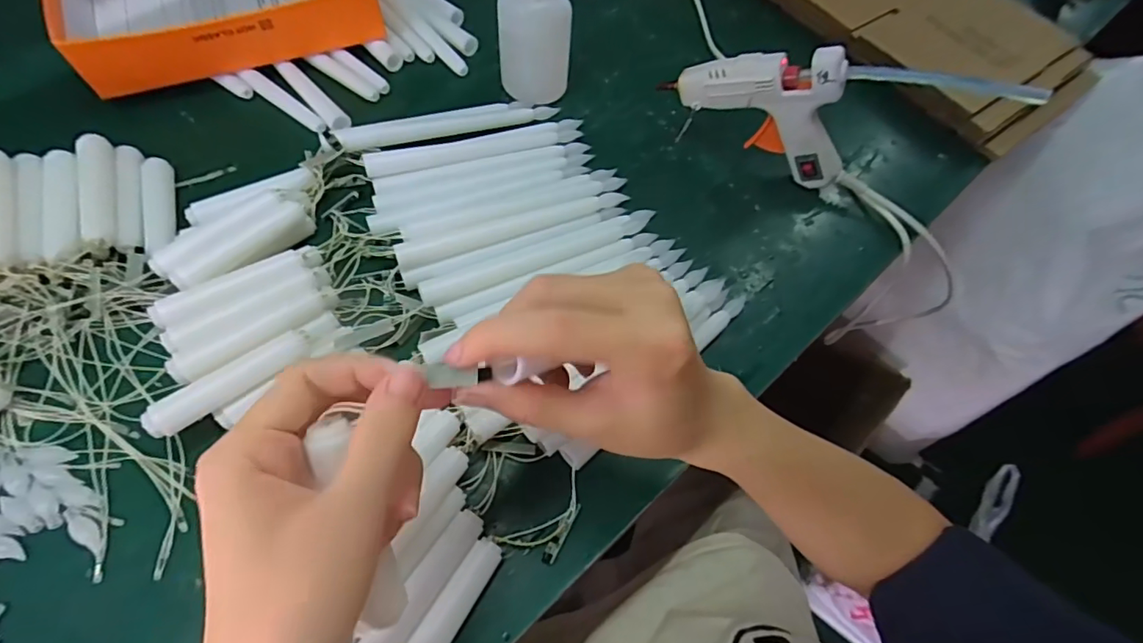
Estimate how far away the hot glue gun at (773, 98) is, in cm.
40.5
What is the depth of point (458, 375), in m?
0.186
